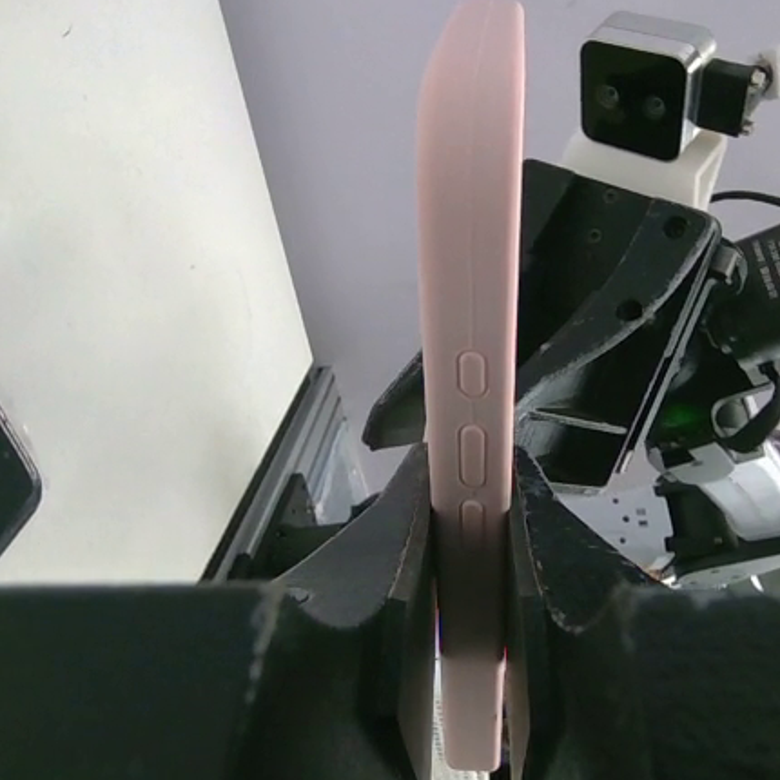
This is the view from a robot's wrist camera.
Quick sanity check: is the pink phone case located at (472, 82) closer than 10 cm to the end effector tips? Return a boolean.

True

